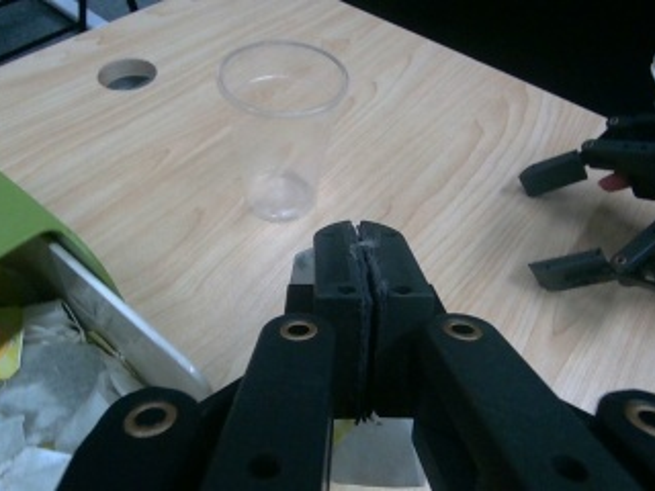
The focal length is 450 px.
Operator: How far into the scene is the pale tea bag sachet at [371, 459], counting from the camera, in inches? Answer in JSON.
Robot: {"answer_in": 3.6}
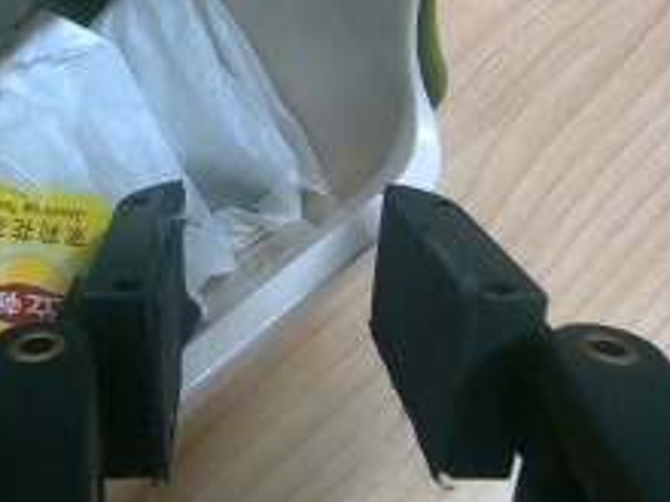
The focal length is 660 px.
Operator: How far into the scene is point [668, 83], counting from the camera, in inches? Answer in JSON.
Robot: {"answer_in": 8.8}
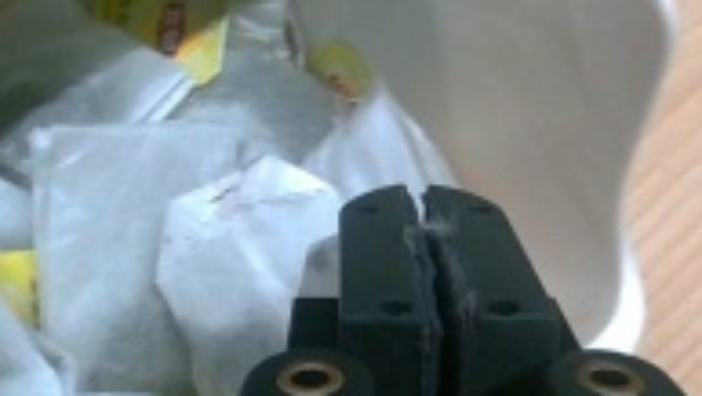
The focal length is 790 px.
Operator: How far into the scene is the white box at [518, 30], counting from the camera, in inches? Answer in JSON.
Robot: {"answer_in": 5.4}
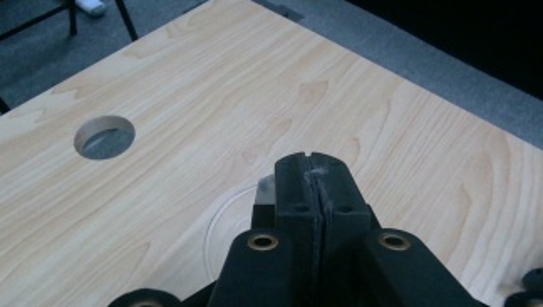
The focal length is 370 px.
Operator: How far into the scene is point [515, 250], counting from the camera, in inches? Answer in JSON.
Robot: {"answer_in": 10.7}
